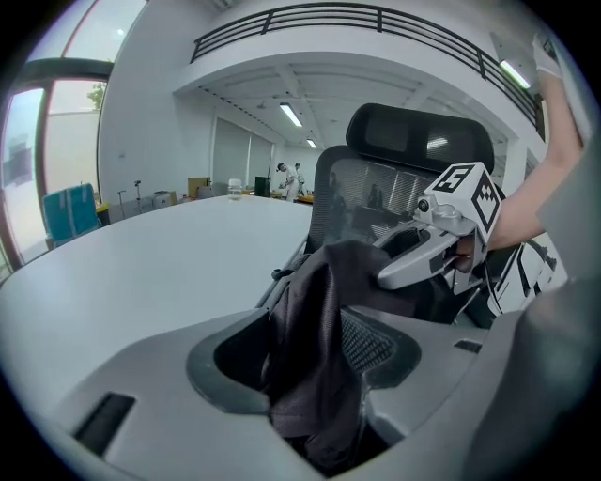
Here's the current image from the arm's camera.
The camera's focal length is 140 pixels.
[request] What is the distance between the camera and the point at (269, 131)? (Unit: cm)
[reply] 414.4 centimeters
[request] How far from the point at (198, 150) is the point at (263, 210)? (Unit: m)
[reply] 3.076 meters
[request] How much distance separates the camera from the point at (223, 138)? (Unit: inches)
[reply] 108.8 inches
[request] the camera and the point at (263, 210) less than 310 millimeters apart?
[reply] nope
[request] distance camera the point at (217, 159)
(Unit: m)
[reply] 2.823 meters
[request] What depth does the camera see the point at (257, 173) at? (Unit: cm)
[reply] 460.4 centimeters
